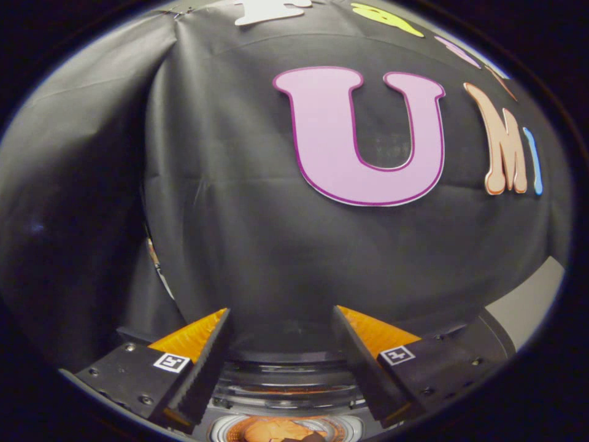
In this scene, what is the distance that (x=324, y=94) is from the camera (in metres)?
0.26

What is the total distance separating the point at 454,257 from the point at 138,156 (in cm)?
60.2

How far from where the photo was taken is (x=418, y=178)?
284 mm

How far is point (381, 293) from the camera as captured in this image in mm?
349

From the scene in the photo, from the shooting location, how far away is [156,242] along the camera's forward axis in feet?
0.84

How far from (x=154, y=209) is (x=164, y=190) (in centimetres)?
3.6

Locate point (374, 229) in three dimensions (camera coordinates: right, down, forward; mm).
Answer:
(137, 16, 324)

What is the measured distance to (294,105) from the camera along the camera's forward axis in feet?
0.88

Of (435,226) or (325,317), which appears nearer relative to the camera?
(435,226)

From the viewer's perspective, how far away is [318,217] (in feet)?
1.07

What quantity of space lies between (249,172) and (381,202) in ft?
0.72

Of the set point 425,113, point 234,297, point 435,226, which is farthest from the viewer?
point 234,297

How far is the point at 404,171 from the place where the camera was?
0.937 feet

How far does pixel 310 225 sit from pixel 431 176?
23.6cm

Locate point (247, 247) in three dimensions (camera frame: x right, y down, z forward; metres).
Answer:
(-0.081, 0.053, 0.338)

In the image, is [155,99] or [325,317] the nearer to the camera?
[155,99]

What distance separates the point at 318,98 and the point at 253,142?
0.437 ft

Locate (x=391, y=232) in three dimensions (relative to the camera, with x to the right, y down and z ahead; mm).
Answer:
(168, 21, 321)

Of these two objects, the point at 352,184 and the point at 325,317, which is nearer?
the point at 352,184

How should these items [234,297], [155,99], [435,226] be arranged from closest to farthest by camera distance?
1. [155,99]
2. [435,226]
3. [234,297]

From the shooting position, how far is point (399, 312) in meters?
0.36

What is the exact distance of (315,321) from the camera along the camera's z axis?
36.8 centimetres

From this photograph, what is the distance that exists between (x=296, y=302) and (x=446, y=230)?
33.6cm
